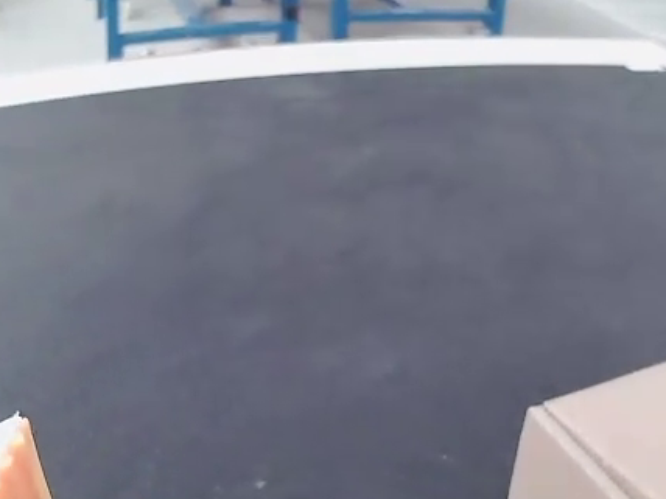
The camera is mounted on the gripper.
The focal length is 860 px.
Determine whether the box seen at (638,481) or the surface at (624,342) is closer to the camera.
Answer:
the box seen at (638,481)
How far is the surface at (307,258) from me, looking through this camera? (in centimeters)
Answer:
59.7 cm
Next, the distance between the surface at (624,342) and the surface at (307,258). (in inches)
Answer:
8.8 in
